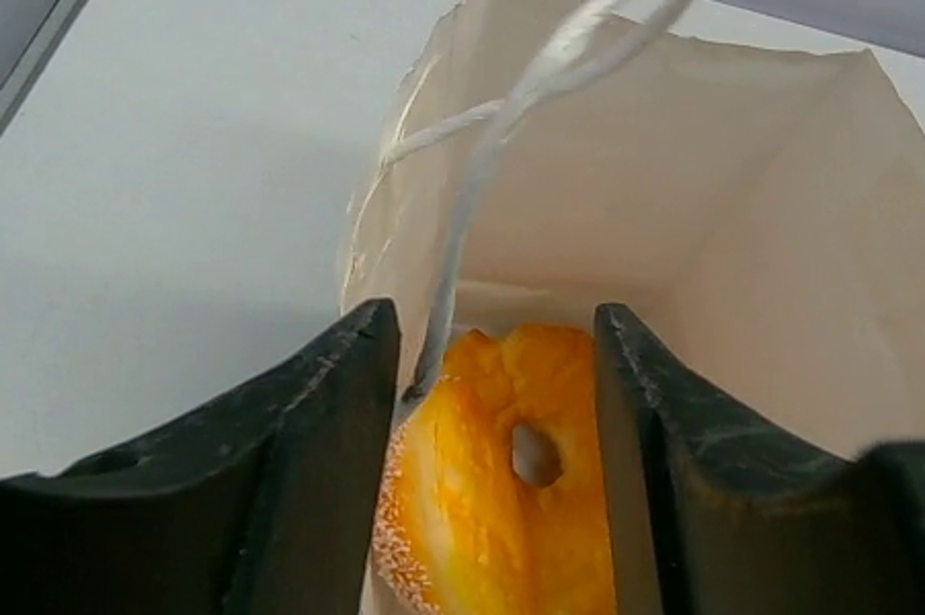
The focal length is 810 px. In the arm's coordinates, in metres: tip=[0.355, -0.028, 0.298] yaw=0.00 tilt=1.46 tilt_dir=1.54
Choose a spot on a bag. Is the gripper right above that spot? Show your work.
Bag: at (753, 195)
Where the gripper would land: (403, 537)
Offset right in the image ≈ 0.109 m
Offset up in the image ≈ 0.102 m
Image right, in the arm's axes = (cos(yaw), sin(yaw)) = (cos(0.00), sin(0.00)) = (1.000, 0.000)
Image up, in the arm's axes = (-sin(yaw), cos(yaw)) = (0.000, 1.000)
Move = offset right × image right + offset up × image up = 0.109 × (1.000, 0.000) + 0.102 × (0.000, 1.000) = (0.109, 0.102) m
Goal = tip + move = (0.355, -0.028) + (0.109, 0.102) = (0.464, 0.074) m
Length of the move = √(0.109² + 0.102²) = 0.149 m
Lined up (within 0.02 m)? 0.149 ≥ 0.02, so no
